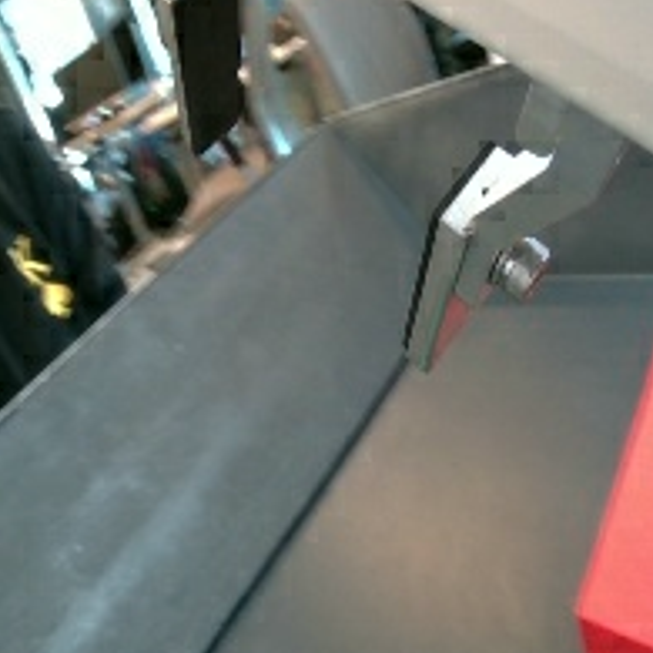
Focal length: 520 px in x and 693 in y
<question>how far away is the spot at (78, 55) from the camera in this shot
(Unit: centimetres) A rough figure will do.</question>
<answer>361</answer>
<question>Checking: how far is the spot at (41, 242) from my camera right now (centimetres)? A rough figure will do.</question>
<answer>65</answer>
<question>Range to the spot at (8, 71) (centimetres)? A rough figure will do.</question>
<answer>408</answer>
